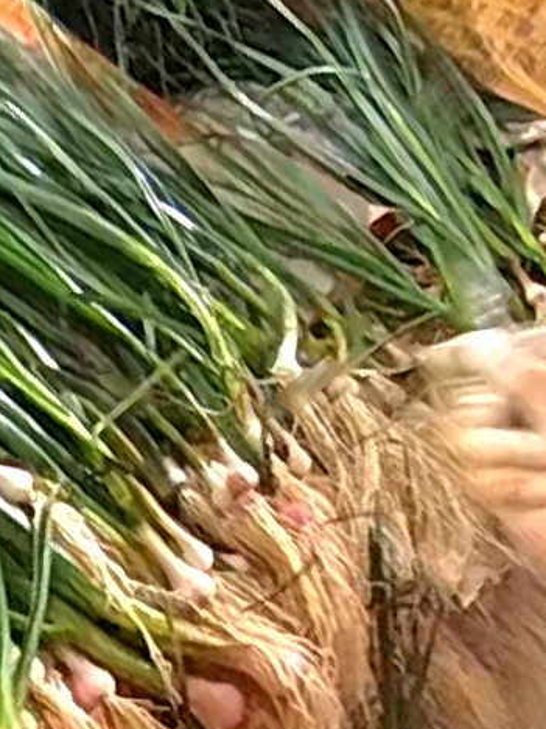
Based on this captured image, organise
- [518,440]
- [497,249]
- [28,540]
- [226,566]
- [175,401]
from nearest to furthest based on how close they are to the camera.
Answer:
1. [518,440]
2. [28,540]
3. [226,566]
4. [175,401]
5. [497,249]

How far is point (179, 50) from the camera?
1017 millimetres

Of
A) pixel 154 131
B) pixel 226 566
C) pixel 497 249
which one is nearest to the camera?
pixel 226 566

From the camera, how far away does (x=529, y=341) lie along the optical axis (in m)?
0.43

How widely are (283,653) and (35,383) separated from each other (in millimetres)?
189

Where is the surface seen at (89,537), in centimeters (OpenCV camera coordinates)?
(-8.6, 8.1, 49.4)

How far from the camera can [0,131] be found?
770mm

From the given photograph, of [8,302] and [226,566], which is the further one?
[8,302]

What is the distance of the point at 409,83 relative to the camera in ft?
3.17

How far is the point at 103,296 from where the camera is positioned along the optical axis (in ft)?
2.06

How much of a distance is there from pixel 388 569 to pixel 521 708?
0.637ft

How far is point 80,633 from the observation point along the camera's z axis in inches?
18.59

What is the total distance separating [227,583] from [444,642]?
0.20 m

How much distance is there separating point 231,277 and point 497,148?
1.068 ft

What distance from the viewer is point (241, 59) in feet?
3.35

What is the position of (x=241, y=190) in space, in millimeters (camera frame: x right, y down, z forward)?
(-25, -141, 841)

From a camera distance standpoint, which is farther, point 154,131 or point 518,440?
point 154,131

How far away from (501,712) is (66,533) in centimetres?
34.2

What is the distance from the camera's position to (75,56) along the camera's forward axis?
0.92 meters

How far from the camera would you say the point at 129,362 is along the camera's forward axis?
0.59m

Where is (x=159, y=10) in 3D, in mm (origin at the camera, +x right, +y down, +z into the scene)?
(-110, -345, 1007)

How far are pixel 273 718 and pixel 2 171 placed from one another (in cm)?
40.9

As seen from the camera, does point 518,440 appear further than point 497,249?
No
